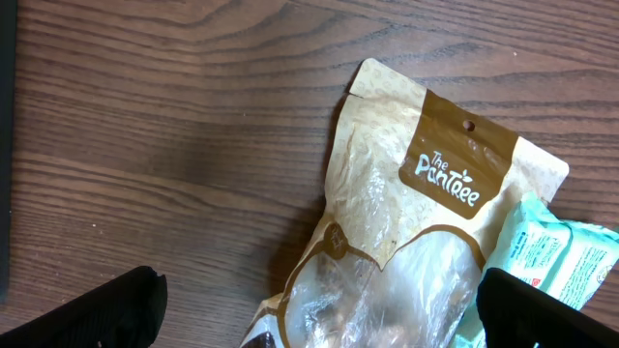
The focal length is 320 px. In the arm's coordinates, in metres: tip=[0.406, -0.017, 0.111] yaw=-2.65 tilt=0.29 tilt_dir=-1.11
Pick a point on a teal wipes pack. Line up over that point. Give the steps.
Teal wipes pack: at (555, 252)
Where the gripper would land: (307, 196)
Offset right in the picture ~ 0.144 m
Offset up in the picture ~ -0.025 m
Picture right, in the arm's axes = (cos(yaw), sin(yaw)) = (cos(-2.65), sin(-2.65)) = (-0.882, -0.472)
Picture up, in the arm's axes = (-sin(yaw), cos(yaw)) = (0.472, -0.882)
Move = offset right * picture right + offset up * picture up = 0.144 * (-0.882, -0.472) + (-0.025) * (0.472, -0.882) = (-0.139, -0.046) m
New position = tip + move = (0.406, -0.017) + (-0.139, -0.046) = (0.267, -0.063) m
Length of the move = sqrt((-0.139)**2 + (-0.046)**2) = 0.146 m
Lined up before the move (within 0.02 m)? 0.146 >= 0.02, so no
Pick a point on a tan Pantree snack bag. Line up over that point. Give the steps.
Tan Pantree snack bag: at (432, 170)
Where the gripper would land: (307, 196)
Offset right in the picture ~ 0.073 m
Offset up in the picture ~ 0.021 m
Picture right, in the arm's axes = (cos(yaw), sin(yaw)) = (cos(-2.65), sin(-2.65)) = (-0.882, -0.472)
Picture up, in the arm's axes = (-sin(yaw), cos(yaw)) = (0.472, -0.882)
Move = offset right * picture right + offset up * picture up = 0.073 * (-0.882, -0.472) + 0.021 * (0.472, -0.882) = (-0.054, -0.053) m
New position = tip + move = (0.406, -0.017) + (-0.054, -0.053) = (0.352, -0.070) m
Length of the move = sqrt((-0.054)**2 + (-0.053)**2) = 0.076 m
Lined up before the move (within 0.02 m)? 0.076 >= 0.02, so no
